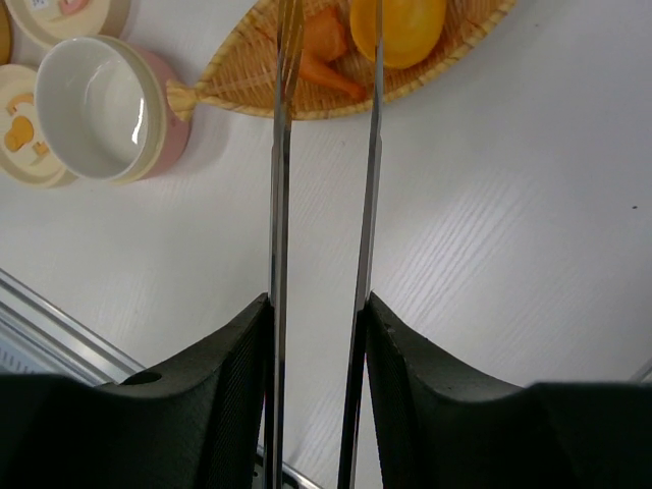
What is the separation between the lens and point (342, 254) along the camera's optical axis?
34.9cm

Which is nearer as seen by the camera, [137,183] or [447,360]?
[447,360]

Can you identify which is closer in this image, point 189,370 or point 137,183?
point 189,370

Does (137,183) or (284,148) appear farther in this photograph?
(137,183)

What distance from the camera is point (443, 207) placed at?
31.7 centimetres

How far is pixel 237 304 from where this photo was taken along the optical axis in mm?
391

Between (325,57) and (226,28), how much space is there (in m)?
0.098

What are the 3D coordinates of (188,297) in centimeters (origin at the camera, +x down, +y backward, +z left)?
(5.1, -40.5, 13.9)

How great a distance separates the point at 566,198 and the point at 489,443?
0.301 metres

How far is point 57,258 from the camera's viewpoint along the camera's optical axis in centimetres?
43.8

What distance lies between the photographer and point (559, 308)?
12.36 inches

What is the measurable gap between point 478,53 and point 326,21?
11.0cm

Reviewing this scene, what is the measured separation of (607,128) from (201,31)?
12.61 inches

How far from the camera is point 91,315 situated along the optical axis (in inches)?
17.62

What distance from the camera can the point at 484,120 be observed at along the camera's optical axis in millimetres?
293

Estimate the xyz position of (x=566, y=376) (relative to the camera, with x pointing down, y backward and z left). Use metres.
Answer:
(0.106, -0.326, -0.199)

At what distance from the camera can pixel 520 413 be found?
0.124 feet
